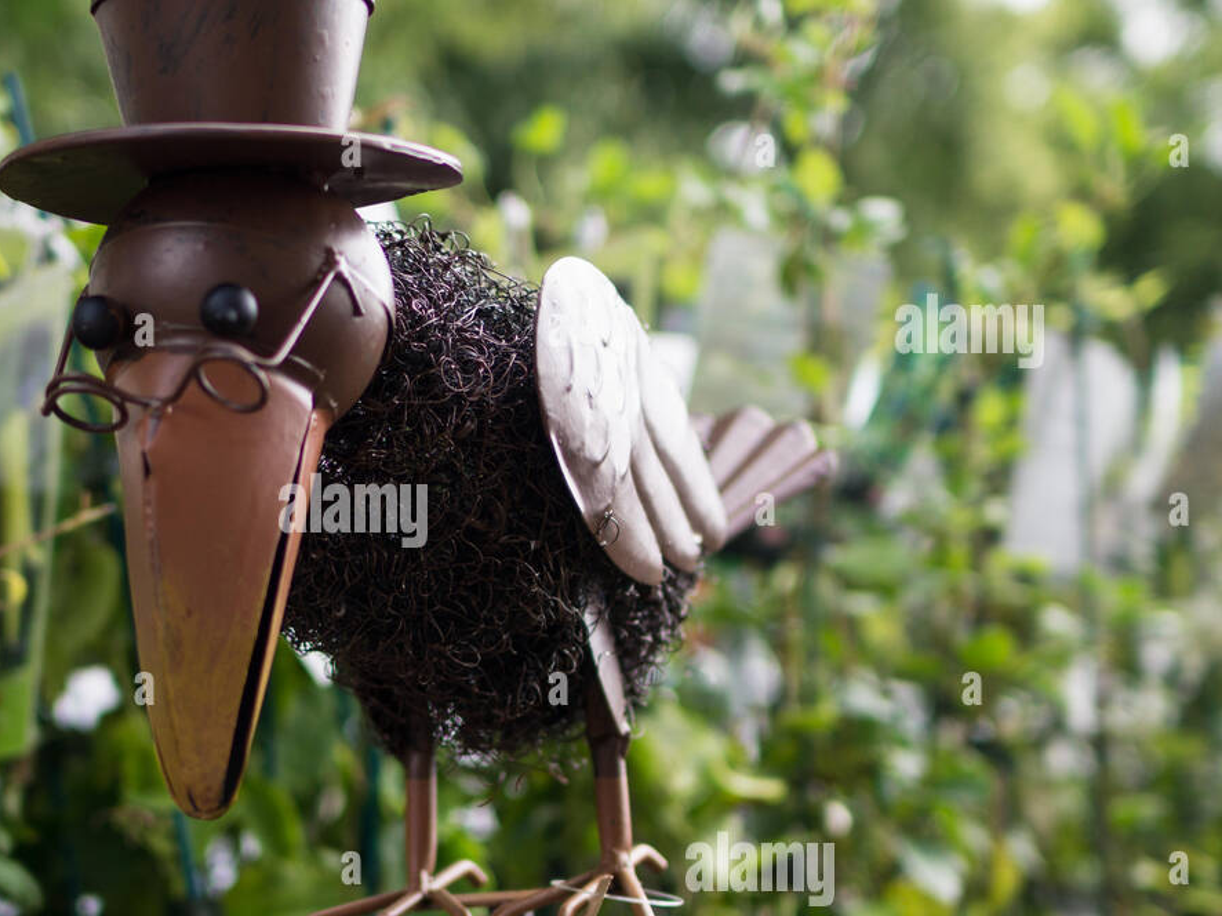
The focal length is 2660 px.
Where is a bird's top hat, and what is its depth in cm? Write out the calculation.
Position in the image: (228, 87)
Edges: (2, 163), (357, 65)
Apparent size = √((357 - 2)² + (163 - 65)²) = 368 px
True size ≈ 13.0 cm
Depth = focal length × true size / apparent size = 2660 × 13.0 / 368 = 94.0 cm
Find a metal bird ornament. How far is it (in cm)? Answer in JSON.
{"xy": [371, 404], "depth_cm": 100.6}
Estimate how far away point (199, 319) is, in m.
0.923
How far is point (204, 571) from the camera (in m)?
0.914
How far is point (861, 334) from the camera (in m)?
1.792
